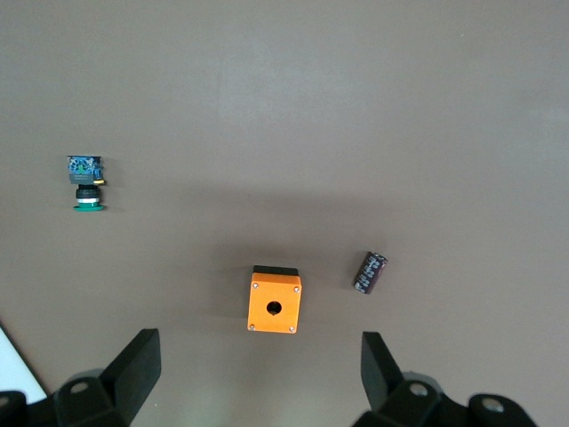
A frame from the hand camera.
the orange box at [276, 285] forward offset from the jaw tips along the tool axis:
31.9 cm
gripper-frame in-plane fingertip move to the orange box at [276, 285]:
left by 0.1 cm, then down by 7.7 cm
